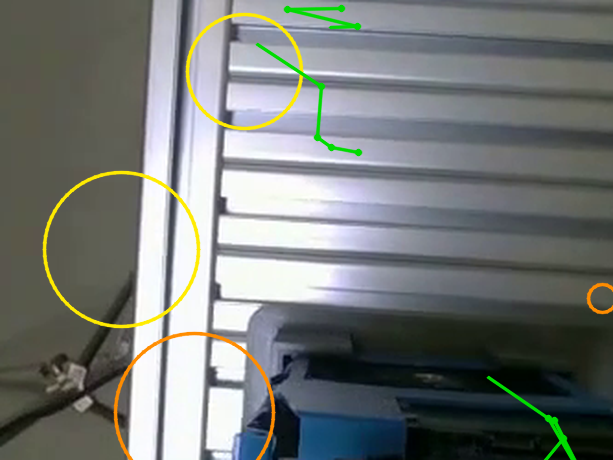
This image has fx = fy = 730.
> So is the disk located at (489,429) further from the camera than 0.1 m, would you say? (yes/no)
Yes
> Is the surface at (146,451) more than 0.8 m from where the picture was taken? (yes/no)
No
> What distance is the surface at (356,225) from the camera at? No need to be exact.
About 0.34 m
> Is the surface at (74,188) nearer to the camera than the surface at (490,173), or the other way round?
The surface at (490,173)
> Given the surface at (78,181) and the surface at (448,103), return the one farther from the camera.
The surface at (78,181)
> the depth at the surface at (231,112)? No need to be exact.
About 0.35 m
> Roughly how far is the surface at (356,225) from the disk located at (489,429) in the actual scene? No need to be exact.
About 0.16 m
